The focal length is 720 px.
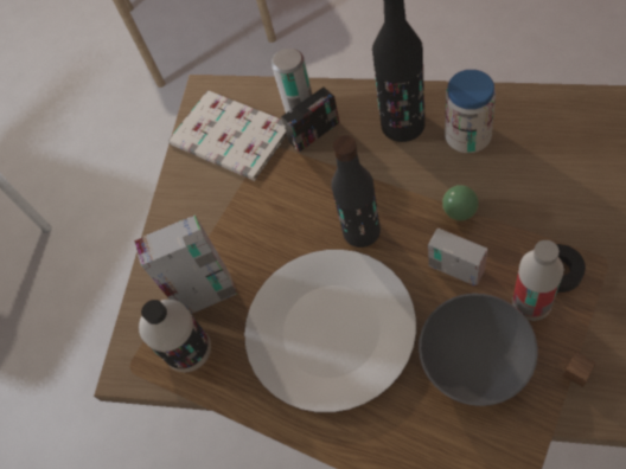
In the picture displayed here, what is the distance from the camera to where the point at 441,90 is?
1.24 metres

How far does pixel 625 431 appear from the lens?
921mm

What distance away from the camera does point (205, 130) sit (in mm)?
1256

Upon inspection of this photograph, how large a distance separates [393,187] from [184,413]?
90.8 centimetres

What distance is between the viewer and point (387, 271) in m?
1.06

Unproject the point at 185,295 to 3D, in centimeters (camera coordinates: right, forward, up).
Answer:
(-18.2, 105.2, -8.8)

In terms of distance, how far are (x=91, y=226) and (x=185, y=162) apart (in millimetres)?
928

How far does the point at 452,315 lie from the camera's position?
101.3cm

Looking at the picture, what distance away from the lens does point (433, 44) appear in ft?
7.26

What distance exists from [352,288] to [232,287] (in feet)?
0.59

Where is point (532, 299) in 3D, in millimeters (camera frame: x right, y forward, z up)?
(296, 949, -87)

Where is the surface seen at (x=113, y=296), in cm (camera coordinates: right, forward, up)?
(-52.8, 195.5, -16.5)

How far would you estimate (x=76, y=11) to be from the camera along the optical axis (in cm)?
252.0

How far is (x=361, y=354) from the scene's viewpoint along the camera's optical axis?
1.02 metres

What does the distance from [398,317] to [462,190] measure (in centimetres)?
21.8

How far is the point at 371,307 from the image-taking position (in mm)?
1057

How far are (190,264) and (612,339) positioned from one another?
59.5cm
